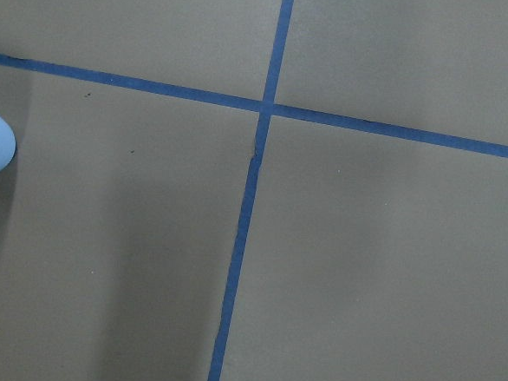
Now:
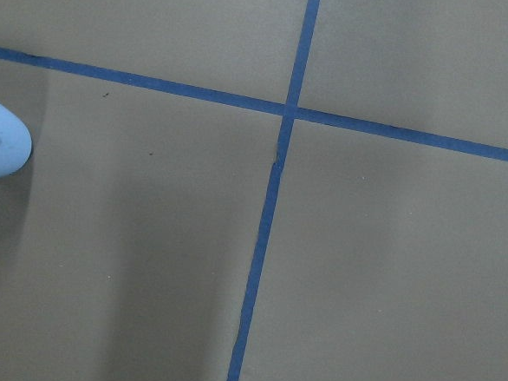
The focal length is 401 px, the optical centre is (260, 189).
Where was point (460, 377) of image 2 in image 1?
[438, 365]
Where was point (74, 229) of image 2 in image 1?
[58, 226]
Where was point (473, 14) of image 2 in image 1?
[442, 11]
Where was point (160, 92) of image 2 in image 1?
[141, 91]
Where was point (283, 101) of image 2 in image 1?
[260, 98]
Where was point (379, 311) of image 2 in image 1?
[357, 300]
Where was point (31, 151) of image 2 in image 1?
[15, 151]
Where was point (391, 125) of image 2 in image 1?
[365, 119]
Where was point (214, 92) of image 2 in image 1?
[193, 90]
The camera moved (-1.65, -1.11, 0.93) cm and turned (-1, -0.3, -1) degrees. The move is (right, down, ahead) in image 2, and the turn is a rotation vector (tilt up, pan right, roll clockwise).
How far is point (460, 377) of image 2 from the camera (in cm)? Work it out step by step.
In image 1: (438, 365)
Lens distortion: small
Corrected for the turn = (438, 365) rotated by (1, 0.3, 1) degrees = (436, 360)
Shift in x = 436 - 460 = -24 px
Pixels from centre = 436 - 260 = 176 px
Depth = (focal length * move right - pixels from centre * move ahead) / shift = (401 * (-1.65) - 176 * 0.93) / (-24) = (-661.65 - 163.68) / (-24) = -825.33 / (-24) = 34.4 cm
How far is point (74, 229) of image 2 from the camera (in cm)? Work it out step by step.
In image 1: (58, 226)
Lens distortion: small
Corrected for the turn = (58, 226) rotated by (1, 0.3, 1) degrees = (60, 215)
Shift in x = 60 - 74 = -14 px
Pixels from centre = 60 - 260 = -200 px
Depth = (focal length * move right - pixels from centre * move ahead) / shift = (401 * (-1.65) - (-200) * 0.93) / (-14) = (-661.65 - (-186)) / (-14) = -475.65 / (-14) = 34.0 cm
